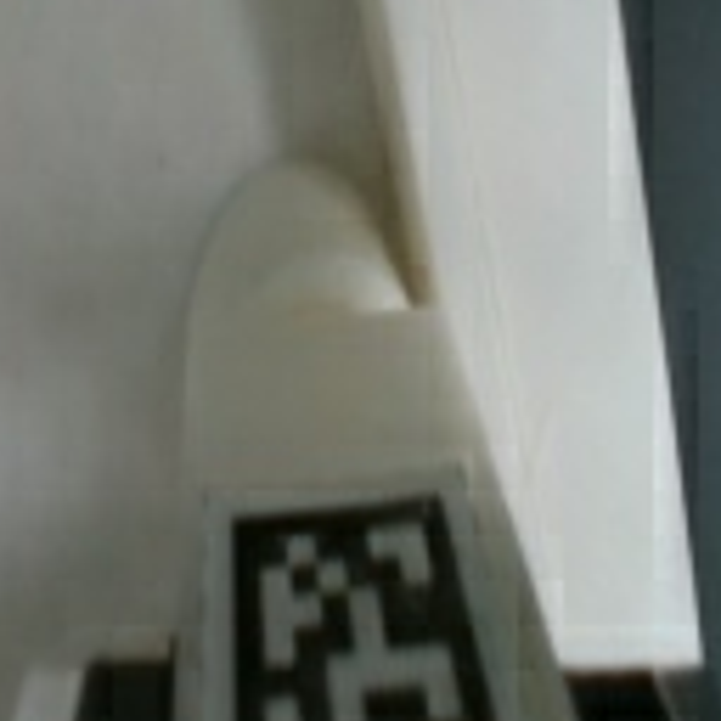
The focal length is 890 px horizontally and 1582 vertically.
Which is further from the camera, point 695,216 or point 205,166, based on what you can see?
point 695,216

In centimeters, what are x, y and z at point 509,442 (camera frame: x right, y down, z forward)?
(1.9, 0.6, 11.8)

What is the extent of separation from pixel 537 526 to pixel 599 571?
0.41 inches

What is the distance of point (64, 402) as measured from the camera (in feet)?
0.435

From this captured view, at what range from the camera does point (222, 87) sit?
0.418ft

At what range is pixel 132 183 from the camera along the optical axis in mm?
128

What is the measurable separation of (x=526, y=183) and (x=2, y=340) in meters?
0.076

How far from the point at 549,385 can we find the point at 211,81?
5.3 cm

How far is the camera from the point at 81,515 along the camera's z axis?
13.7cm

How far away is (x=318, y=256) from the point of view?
120 millimetres

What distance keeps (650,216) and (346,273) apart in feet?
0.190

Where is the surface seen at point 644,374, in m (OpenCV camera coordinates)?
(0.037, 0.001, 0.121)

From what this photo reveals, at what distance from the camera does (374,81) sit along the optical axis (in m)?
0.128

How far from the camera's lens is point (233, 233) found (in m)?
0.128

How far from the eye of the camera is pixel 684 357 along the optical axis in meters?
0.156

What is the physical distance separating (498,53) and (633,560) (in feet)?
0.151

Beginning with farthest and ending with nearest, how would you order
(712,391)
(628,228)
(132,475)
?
(712,391) > (132,475) > (628,228)

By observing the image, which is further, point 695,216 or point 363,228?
point 695,216

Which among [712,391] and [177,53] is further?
[712,391]

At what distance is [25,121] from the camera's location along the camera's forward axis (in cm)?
12.3

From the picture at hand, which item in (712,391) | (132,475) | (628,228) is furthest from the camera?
(712,391)

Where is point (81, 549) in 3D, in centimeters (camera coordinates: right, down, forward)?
(-4.4, 1.7, 13.8)
